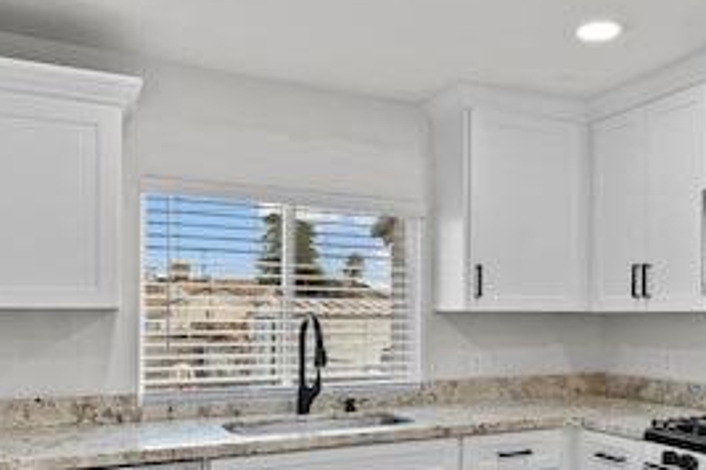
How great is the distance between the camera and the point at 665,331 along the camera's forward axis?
357 cm

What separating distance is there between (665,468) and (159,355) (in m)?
2.10

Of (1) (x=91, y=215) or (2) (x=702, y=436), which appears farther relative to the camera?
(1) (x=91, y=215)

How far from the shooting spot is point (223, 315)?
137 inches

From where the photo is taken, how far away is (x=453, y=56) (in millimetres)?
3219

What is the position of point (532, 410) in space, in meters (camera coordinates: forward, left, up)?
(3.40, -0.84, -0.82)

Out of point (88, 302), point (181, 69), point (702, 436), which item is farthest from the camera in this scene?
point (181, 69)

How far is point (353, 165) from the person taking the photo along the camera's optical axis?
12.2ft

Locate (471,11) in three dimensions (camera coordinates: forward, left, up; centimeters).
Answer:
(277, -44, 78)

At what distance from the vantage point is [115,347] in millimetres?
3267

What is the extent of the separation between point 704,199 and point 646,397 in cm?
120

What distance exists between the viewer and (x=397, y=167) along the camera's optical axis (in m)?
3.81

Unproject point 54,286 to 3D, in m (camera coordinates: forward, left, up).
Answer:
(2.90, 1.02, -0.20)

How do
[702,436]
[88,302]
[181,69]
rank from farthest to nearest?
[181,69] > [88,302] > [702,436]

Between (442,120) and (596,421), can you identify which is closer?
(596,421)

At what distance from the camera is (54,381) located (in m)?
3.17

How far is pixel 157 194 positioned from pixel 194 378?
0.80m

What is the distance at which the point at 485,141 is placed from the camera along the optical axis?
356 centimetres

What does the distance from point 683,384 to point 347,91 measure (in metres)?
2.11

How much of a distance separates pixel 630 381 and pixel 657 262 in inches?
34.0

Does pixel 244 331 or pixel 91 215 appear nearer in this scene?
pixel 91 215

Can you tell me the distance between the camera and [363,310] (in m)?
3.70

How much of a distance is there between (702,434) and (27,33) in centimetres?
291
